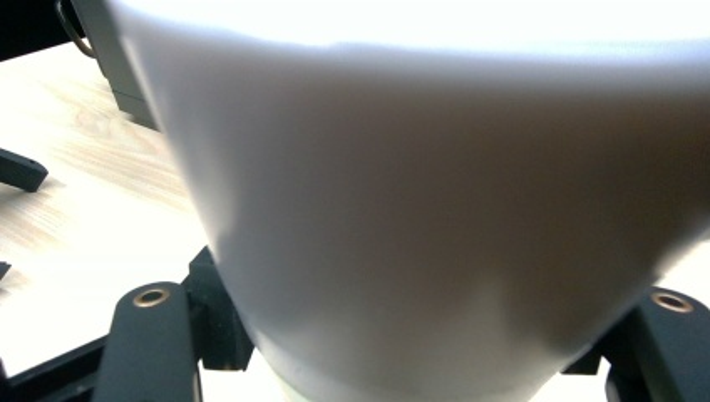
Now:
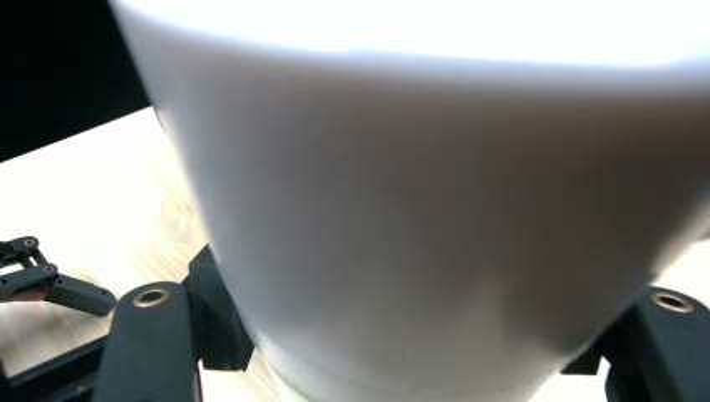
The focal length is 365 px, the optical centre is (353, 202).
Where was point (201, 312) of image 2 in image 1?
on the gripper
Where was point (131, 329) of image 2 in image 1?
on the gripper
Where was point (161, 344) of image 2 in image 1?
on the gripper
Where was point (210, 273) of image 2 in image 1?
on the gripper
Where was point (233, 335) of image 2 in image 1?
on the gripper
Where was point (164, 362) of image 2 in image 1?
on the gripper
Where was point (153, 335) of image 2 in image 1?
on the gripper
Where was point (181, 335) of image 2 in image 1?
on the gripper
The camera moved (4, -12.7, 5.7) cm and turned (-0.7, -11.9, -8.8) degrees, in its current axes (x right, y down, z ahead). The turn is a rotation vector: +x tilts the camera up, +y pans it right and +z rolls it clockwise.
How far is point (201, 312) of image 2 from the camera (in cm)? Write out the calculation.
Same point in image 1: it moves with the camera, so can't triangulate
Estimated depth ≈ 7.7 cm
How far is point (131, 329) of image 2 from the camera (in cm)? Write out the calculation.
Same point in image 1: it moves with the camera, so can't triangulate
Estimated depth ≈ 6.3 cm
